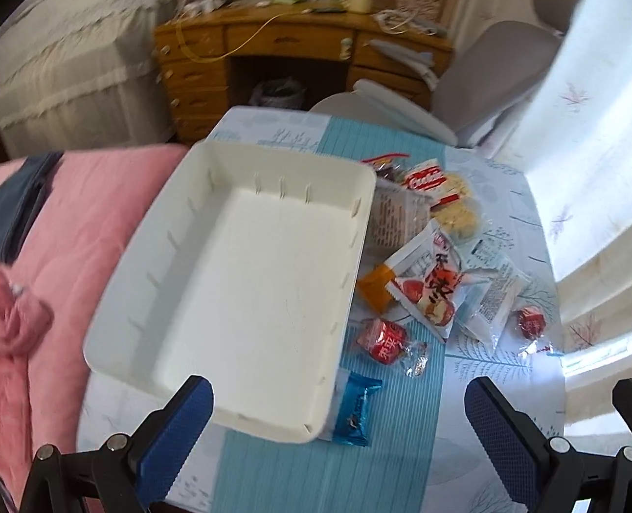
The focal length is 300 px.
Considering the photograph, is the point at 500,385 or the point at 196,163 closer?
the point at 500,385

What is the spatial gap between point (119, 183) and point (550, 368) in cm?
96.9

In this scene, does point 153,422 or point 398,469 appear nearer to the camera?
point 153,422

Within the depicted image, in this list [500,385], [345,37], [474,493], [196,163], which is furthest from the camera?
[345,37]

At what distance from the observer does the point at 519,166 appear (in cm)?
53.8

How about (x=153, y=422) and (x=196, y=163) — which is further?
(x=196, y=163)

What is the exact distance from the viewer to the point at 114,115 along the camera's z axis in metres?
1.132

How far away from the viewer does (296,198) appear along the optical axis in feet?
1.446

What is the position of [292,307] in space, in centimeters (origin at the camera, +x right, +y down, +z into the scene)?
(-2.8, 6.0, 35.7)

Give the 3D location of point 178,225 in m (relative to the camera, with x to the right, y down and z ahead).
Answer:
(-0.187, -0.047, 0.381)

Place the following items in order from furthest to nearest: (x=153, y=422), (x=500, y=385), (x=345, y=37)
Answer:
(x=345, y=37) → (x=500, y=385) → (x=153, y=422)

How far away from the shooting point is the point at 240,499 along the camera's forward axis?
0.778 ft

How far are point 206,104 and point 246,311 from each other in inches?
49.43

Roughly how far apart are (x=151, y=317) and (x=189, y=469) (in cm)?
19.1

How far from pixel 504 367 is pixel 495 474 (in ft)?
0.485

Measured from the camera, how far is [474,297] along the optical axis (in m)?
0.330

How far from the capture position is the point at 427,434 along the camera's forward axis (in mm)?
284

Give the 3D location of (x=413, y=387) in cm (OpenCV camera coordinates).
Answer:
(11.3, 15.1, 31.4)

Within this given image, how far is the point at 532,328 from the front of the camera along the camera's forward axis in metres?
0.336

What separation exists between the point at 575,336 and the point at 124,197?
934mm

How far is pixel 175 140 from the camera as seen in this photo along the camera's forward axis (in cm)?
148.1

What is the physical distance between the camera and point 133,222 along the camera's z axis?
58.5 cm

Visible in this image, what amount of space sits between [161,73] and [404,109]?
47.11 inches
